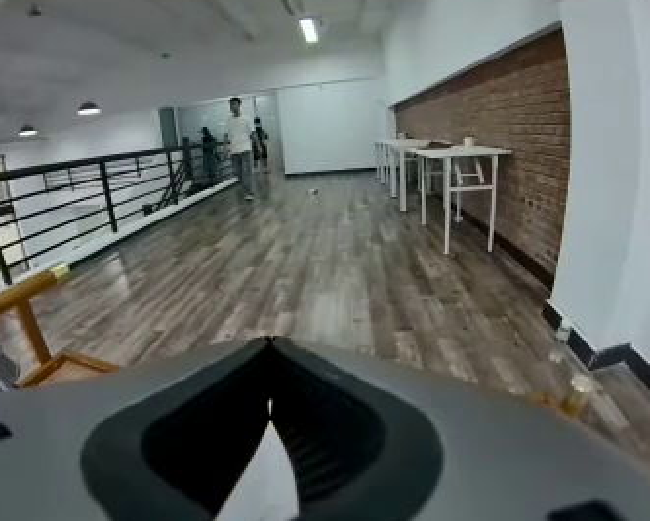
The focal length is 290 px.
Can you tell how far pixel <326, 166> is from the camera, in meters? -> 5.572m.
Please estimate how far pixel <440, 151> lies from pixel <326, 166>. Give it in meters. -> 3.695m or so.
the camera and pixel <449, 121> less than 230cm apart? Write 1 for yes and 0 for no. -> 0
